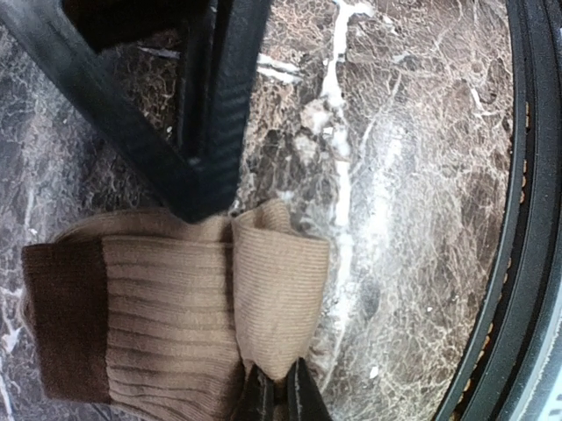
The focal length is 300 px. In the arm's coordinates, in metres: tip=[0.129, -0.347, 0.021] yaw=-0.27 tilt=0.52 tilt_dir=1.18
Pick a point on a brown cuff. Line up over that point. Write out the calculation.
Brown cuff: at (65, 274)
Where the gripper would land: (278, 358)
Gap right in the picture ≈ -0.077 m
Gap up in the picture ≈ 0.033 m
Picture right, in the arm's axes = (cos(yaw), sin(yaw)) = (cos(-0.27), sin(-0.27)) = (0.964, -0.267)
Picture up, in the arm's axes = (-sin(yaw), cos(yaw)) = (0.267, 0.964)
Move = gap right × picture right + gap up × picture up = -0.077 × (0.964, -0.267) + 0.033 × (0.267, 0.964) = (-0.065, 0.052) m
New position = tip + move = (0.129, -0.347) + (-0.065, 0.052) = (0.064, -0.295) m
Length of the move = √((-0.065)² + 0.052²) = 0.083 m
Lined up to begin with (within 0.02 m)? 0.083 ≥ 0.02, so no
